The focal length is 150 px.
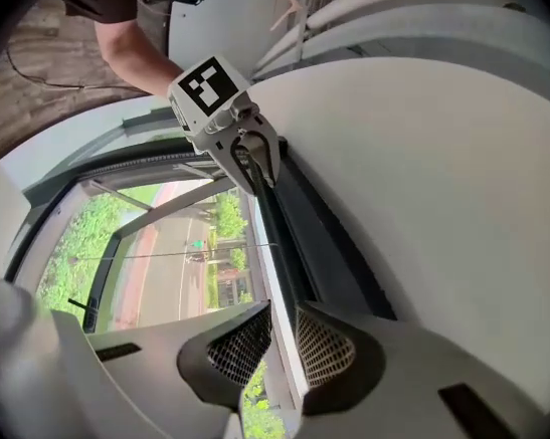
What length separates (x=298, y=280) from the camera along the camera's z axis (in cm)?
17.9

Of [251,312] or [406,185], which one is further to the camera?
[406,185]

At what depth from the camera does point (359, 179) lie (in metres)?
0.21

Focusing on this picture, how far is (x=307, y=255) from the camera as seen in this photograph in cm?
20.0

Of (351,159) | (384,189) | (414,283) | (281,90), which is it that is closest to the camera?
(414,283)

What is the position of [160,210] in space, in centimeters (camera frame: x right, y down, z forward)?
(-46.8, -4.1, 54.0)

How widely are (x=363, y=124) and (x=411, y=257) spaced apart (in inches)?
7.41

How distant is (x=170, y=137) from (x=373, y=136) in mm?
616

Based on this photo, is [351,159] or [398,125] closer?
[398,125]

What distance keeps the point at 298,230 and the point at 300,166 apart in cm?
25.3

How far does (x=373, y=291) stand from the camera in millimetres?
166

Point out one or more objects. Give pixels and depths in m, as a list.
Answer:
- rail [291, 217]: 0.253 m

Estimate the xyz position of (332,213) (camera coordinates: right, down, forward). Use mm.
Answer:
(111, -12, 282)

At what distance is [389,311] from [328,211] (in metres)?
0.20

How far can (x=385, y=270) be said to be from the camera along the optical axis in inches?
6.67

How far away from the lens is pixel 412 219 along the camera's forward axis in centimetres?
13.1

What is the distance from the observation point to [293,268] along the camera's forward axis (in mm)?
191

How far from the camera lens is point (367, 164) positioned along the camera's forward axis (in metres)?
0.19
